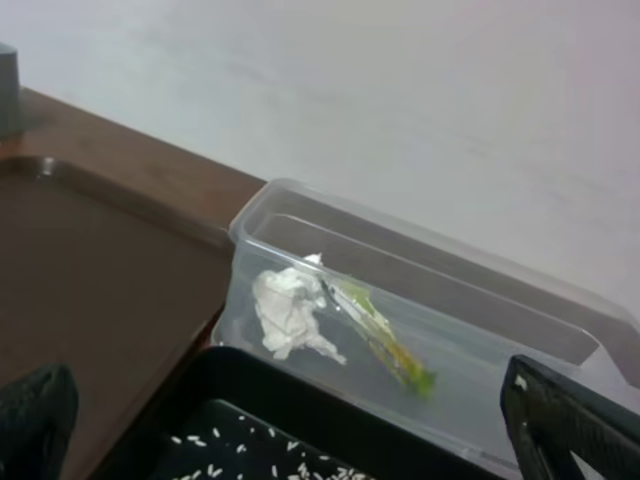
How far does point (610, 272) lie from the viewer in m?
0.583

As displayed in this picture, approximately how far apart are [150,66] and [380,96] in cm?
33.6

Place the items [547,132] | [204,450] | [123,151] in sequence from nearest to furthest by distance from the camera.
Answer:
[204,450]
[547,132]
[123,151]

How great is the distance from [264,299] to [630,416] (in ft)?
0.835

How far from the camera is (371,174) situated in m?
0.601

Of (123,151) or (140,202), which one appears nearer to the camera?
(140,202)

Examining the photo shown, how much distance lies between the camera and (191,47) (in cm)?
58.6

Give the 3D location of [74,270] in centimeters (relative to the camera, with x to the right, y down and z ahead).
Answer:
(-20.5, 2.5, 34.3)

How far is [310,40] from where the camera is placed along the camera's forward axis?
552 millimetres

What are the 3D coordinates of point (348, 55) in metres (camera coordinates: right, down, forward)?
(0.035, -0.233, 0.549)

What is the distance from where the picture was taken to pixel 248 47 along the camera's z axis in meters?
0.570

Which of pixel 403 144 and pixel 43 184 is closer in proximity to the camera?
pixel 43 184

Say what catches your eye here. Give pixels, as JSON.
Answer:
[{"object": "tub", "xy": [524, 335]}]

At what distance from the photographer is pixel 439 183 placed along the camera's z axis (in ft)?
1.922

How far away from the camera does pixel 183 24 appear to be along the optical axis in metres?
0.576

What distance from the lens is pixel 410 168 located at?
1.928 ft

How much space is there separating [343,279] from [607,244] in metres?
0.445

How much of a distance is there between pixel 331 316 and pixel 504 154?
37.2 cm
